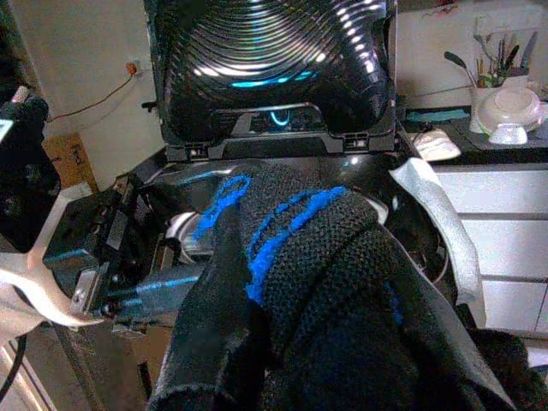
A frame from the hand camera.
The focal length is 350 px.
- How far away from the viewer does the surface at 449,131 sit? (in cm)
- I'd say 127.1 cm.
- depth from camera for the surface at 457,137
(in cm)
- Estimated at 119.9 cm.
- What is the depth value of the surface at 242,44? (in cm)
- It's 63.6 cm away.
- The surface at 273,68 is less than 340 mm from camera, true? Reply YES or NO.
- NO.
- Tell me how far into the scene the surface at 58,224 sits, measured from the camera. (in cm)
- Looks like 14.6 cm.
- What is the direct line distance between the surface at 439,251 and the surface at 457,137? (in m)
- Roughly 0.953 m.
